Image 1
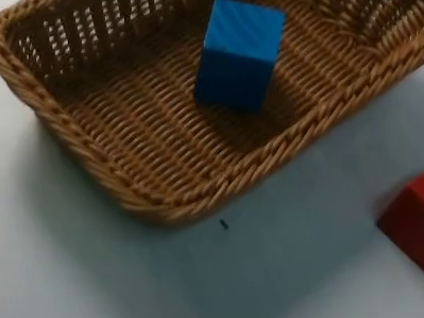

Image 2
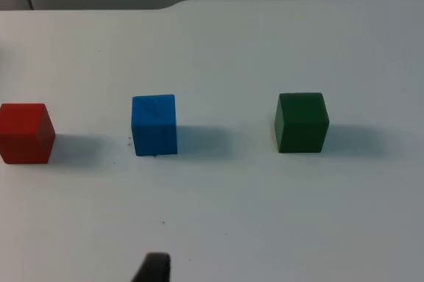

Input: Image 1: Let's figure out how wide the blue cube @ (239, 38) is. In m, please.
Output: 0.049 meters.
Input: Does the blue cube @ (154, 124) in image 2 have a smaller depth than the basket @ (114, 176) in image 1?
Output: No.
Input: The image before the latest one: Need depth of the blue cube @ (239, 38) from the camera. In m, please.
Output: 0.437 meters.
